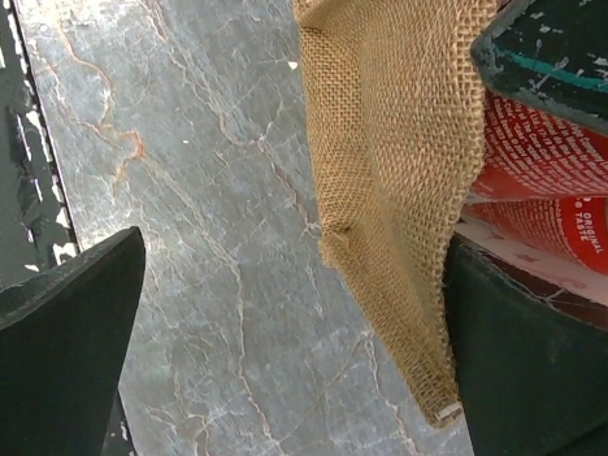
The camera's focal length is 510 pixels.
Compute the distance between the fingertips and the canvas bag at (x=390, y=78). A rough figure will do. It measures 2 inches.
